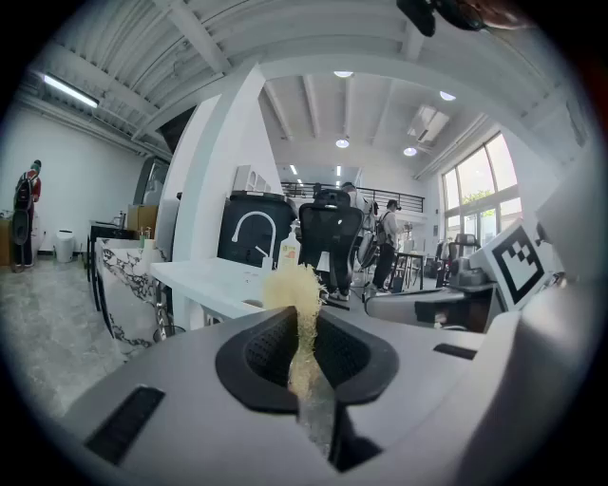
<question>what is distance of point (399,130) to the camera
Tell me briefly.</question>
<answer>Point (399,130) has a depth from the camera of 4.07 m.</answer>
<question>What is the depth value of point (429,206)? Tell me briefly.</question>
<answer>Point (429,206) is at a depth of 4.82 m.</answer>
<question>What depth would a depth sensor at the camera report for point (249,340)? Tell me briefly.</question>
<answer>Point (249,340) sits 0.06 m from the camera.</answer>
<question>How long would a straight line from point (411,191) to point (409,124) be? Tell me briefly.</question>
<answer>Measured point to point, point (411,191) and point (409,124) are 2.85 m apart.</answer>
